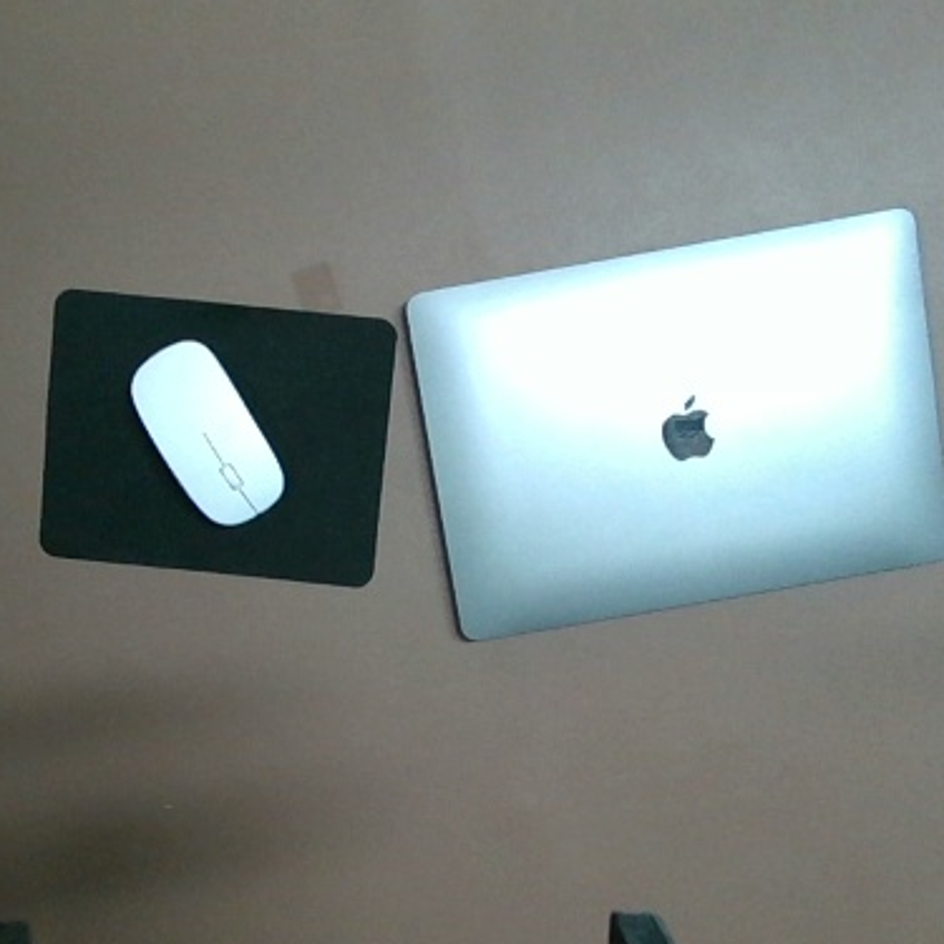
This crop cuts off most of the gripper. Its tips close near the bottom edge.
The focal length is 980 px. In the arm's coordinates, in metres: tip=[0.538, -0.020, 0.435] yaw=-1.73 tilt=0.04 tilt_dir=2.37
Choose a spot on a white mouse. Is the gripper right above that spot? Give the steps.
White mouse: at (205, 431)
Spot straight below the gripper: (390, 581)
Gap right in the image ≈ -0.105 m
Gap up in the image ≈ 0.094 m
Image right, in the arm's axes = (cos(yaw), sin(yaw)) = (cos(-1.73), sin(-1.73)) = (-0.159, -0.987)
Image up, in the arm's axes = (-sin(yaw), cos(yaw)) = (0.987, -0.159)
Move = gap right × image right + gap up × image up = -0.105 × (-0.159, -0.987) + 0.094 × (0.987, -0.159) = (0.109, 0.089) m
Goal = tip + move = (0.538, -0.020) + (0.109, 0.089) = (0.647, 0.069) m
Distance to move = √(0.109² + 0.089²) = 0.141 m
Lined up (within 0.02 m)? 0.141 ≥ 0.02, so no
